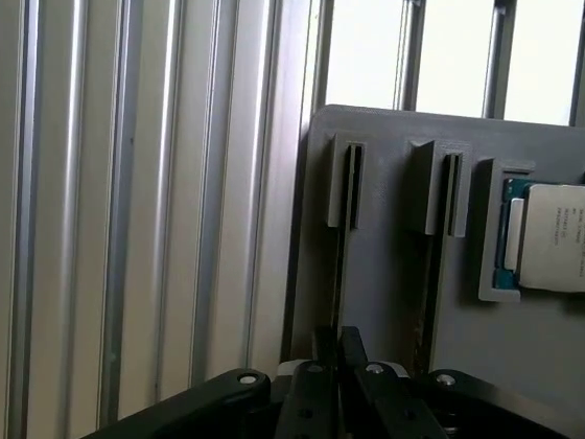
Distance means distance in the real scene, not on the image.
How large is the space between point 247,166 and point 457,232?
0.092 m

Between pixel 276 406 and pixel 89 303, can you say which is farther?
pixel 89 303

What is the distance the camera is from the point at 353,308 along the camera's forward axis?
17.6 centimetres

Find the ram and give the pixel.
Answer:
(337, 280)

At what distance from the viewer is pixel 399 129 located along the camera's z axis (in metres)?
0.174

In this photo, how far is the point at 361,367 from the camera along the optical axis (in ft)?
0.374

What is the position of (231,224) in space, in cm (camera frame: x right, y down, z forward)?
(-2.7, 0.2, 18.4)

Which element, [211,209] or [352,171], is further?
[211,209]

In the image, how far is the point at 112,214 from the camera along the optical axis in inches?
7.27

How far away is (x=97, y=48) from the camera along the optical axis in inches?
7.12

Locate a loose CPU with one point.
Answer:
(567,235)

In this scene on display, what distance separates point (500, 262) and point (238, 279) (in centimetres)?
11.1

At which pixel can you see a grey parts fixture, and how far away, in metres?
[388, 267], 0.176 metres

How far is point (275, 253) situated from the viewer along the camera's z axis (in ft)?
0.603

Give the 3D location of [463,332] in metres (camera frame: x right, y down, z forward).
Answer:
(0.075, 0.050, 0.176)

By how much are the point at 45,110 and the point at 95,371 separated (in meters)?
0.118

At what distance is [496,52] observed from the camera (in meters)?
0.181

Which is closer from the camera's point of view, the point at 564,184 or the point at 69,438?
the point at 564,184

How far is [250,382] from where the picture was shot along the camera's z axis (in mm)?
102

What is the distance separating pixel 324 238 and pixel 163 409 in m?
0.105
